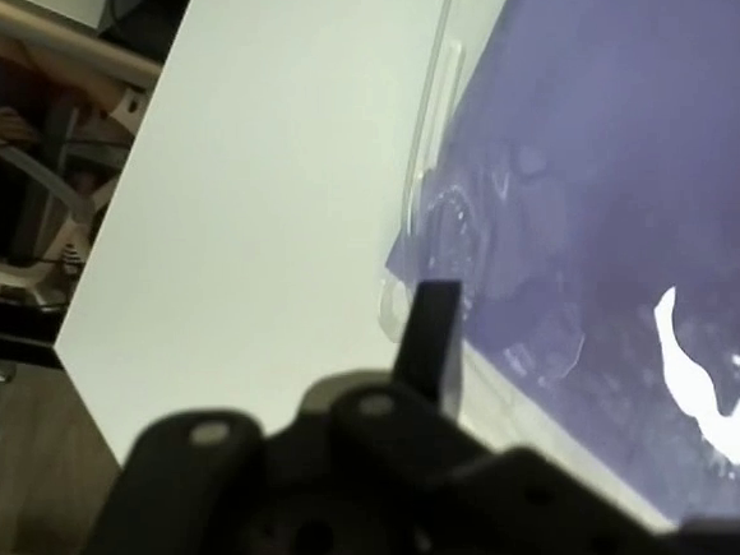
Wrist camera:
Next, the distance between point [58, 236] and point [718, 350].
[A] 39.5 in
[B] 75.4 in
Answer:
B
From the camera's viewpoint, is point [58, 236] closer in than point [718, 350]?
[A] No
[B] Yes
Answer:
A
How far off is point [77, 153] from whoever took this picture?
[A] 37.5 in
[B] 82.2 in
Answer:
B
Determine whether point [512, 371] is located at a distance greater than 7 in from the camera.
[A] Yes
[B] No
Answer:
A
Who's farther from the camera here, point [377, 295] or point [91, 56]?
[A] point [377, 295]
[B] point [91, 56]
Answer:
B
